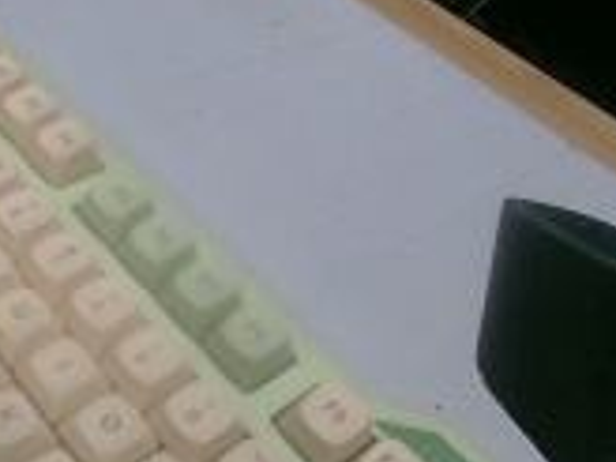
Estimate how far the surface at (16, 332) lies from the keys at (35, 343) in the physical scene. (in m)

around 0.005 m

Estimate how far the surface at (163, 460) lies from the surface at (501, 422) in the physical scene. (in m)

around 0.131 m

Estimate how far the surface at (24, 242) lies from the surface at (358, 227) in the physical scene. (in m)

around 0.146 m

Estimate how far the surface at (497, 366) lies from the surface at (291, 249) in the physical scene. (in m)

around 0.196 m

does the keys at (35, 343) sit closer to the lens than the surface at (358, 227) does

yes

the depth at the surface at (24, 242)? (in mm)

around 211 mm

